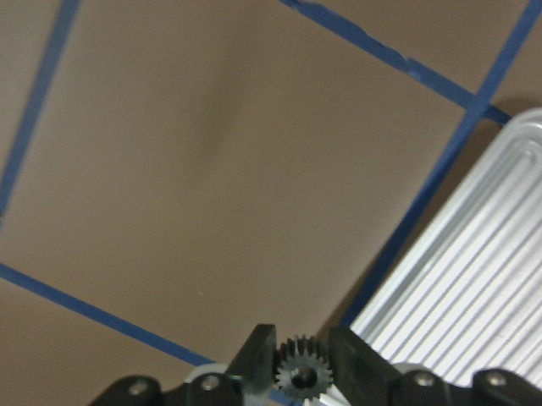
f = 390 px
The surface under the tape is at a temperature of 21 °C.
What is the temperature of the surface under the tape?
The surface under the tape is at 21 °C.
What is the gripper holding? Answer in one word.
Nothing
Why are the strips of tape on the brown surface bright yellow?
The strips of tape are blue, not yellow.
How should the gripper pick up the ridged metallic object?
Grip it by its raised rim.
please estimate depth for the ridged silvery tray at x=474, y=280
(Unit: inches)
10.5 inches
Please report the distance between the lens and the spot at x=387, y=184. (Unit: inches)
10.0 inches
